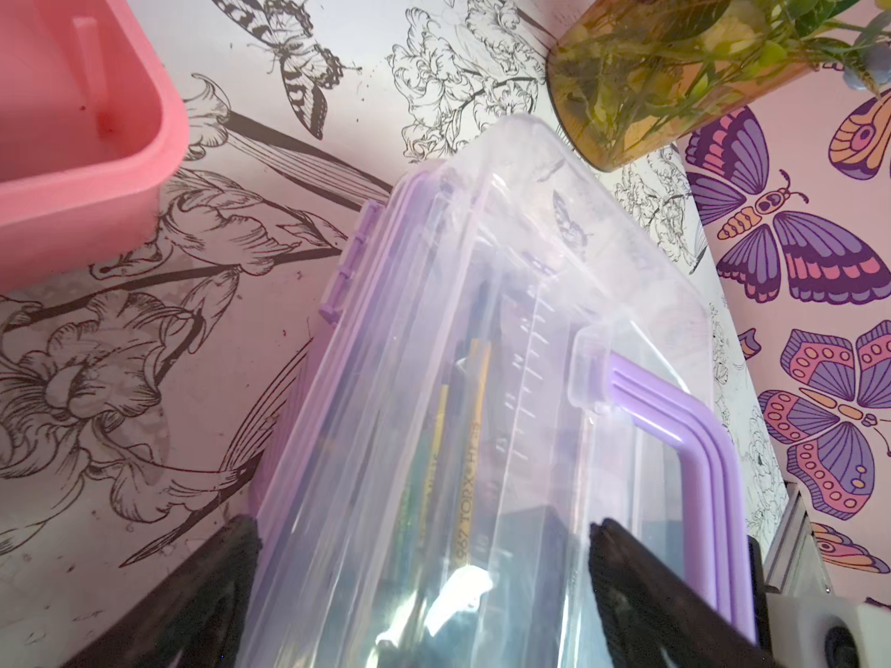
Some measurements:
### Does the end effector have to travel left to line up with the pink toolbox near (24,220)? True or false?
true

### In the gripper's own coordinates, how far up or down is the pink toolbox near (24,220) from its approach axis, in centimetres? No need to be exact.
7 cm up

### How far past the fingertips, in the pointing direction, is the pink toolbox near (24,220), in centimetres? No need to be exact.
about 3 cm

